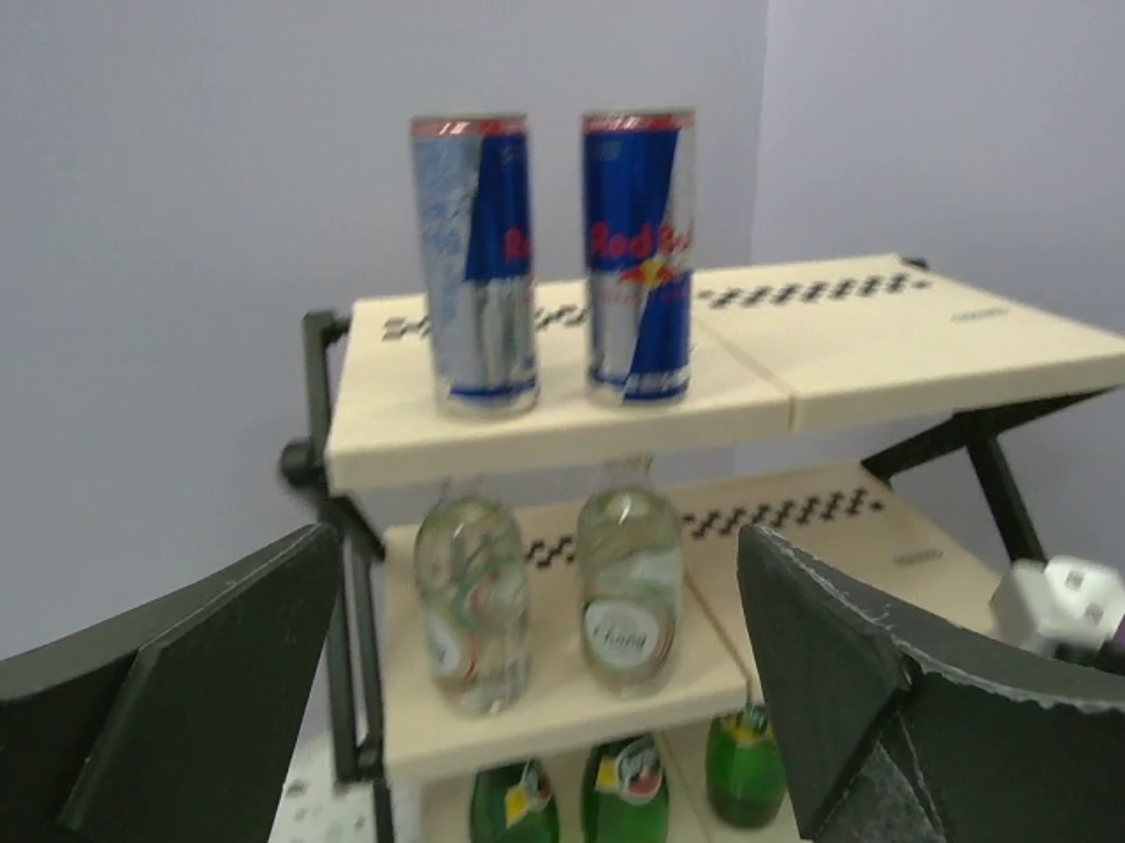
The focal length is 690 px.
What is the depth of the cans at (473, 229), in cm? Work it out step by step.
Physical span ~ 12.8 cm
Opposite edges: (468, 118), (482, 413)
Span in the image = sqrt((482 - 468)**2 + (413 - 118)**2) = 295 px
Depth = focal length * physical span / span in the image = 690 * 12.8 / 295 = 29.9 cm
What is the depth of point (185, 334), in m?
0.611
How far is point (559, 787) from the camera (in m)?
0.596
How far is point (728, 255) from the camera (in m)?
0.841
